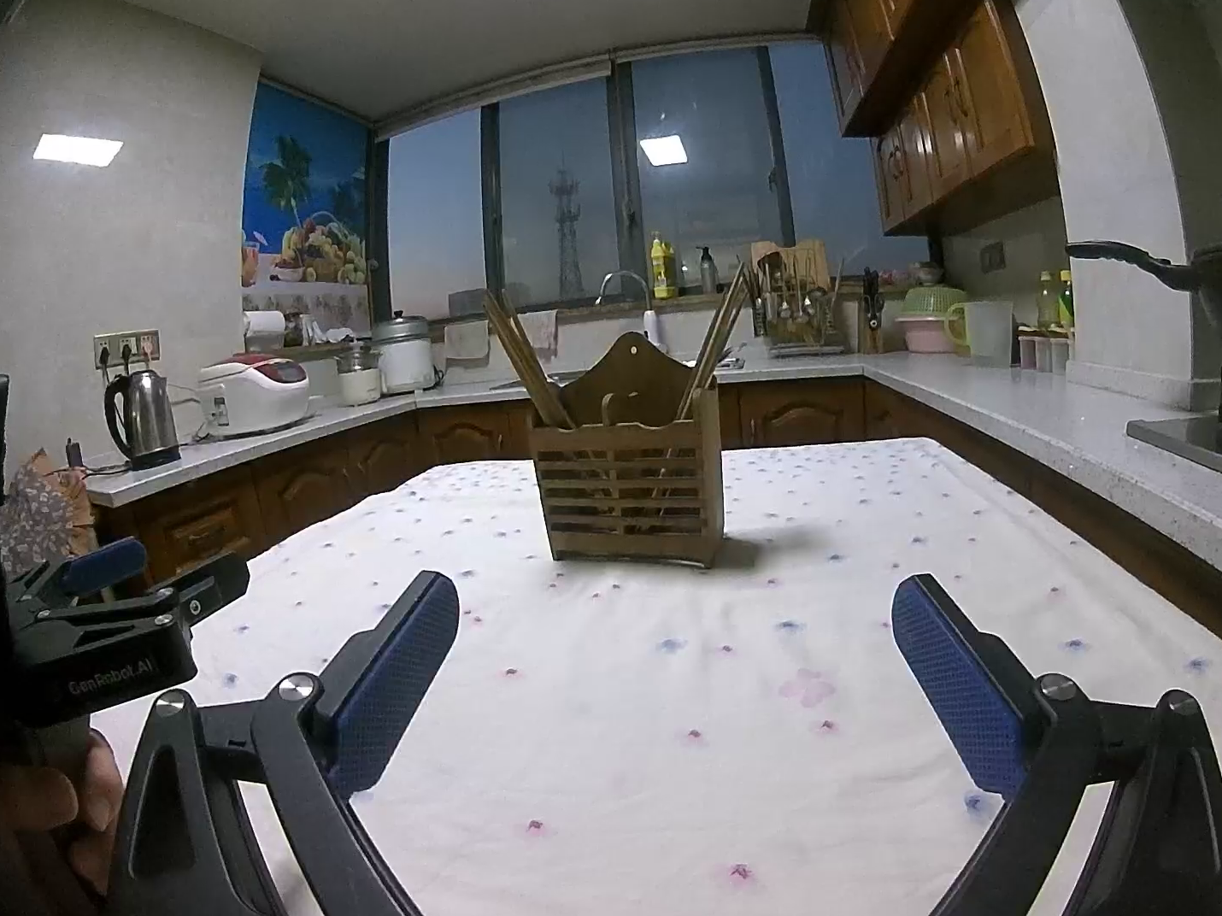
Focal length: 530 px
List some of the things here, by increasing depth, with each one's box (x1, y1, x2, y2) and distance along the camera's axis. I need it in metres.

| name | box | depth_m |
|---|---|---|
| wooden utensil holder | [529, 387, 724, 567] | 0.413 |
| white rice cooker | [198, 353, 309, 437] | 1.035 |
| clear plastic pitcher | [945, 300, 1013, 367] | 1.095 |
| green plastic basket | [901, 285, 968, 316] | 1.637 |
| white electric pot | [336, 343, 382, 407] | 1.642 |
| white electric pot | [372, 312, 435, 395] | 1.849 |
| yellow detergent bottle | [650, 231, 675, 299] | 1.950 |

